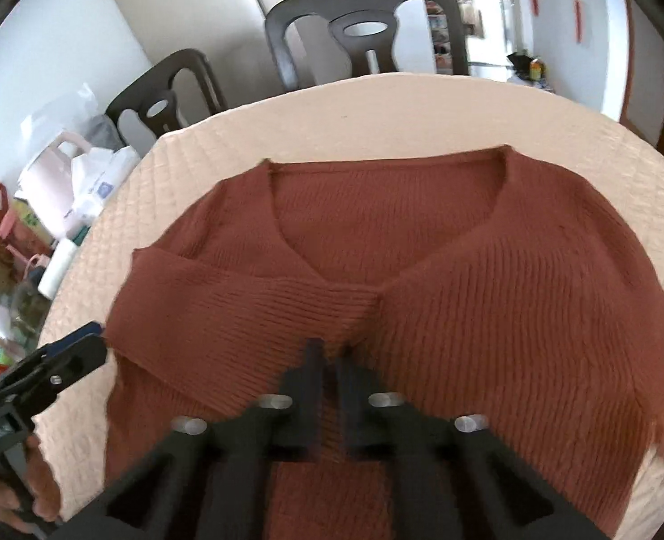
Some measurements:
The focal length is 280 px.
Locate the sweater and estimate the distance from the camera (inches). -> <507, 313>, 4.1 inches
